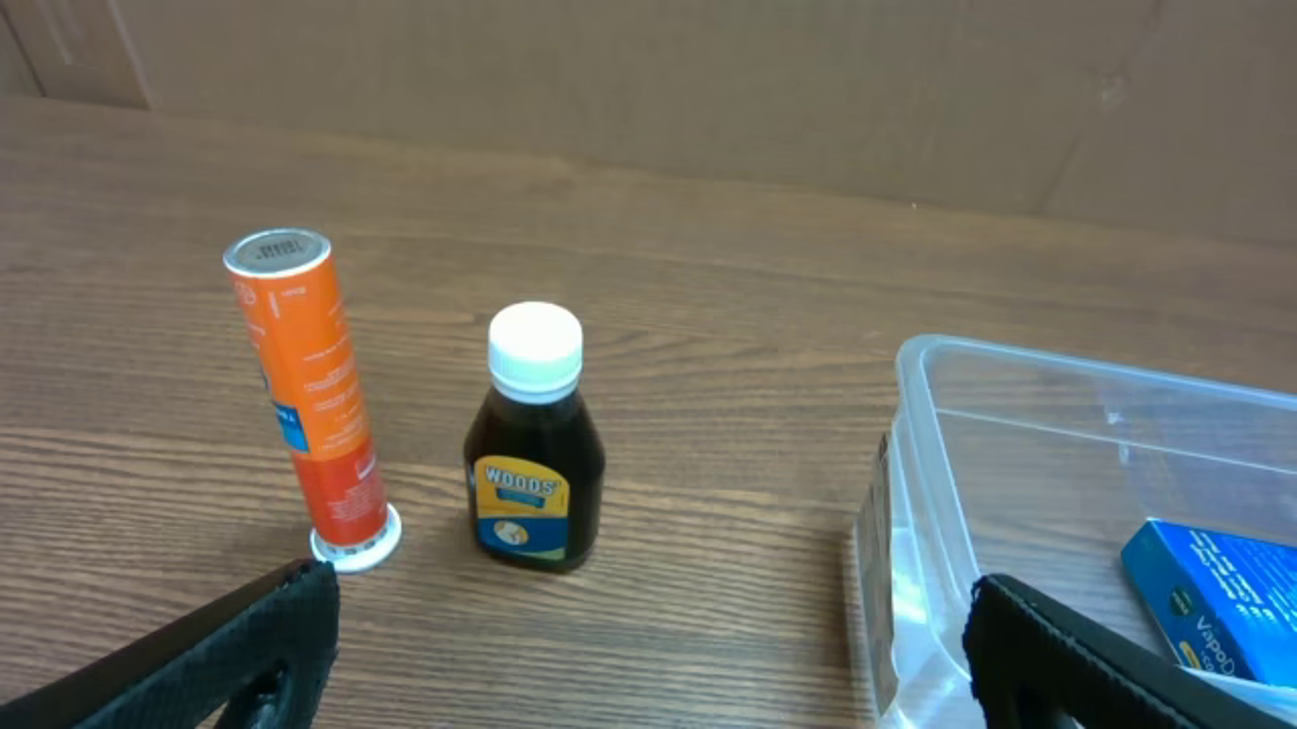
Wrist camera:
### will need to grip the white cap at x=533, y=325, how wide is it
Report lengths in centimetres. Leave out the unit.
2.8

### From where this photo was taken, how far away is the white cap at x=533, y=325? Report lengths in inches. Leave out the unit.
8.2

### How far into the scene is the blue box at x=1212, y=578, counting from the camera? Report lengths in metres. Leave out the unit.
0.258

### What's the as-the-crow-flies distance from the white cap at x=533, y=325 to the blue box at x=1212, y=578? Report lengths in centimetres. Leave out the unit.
28.2

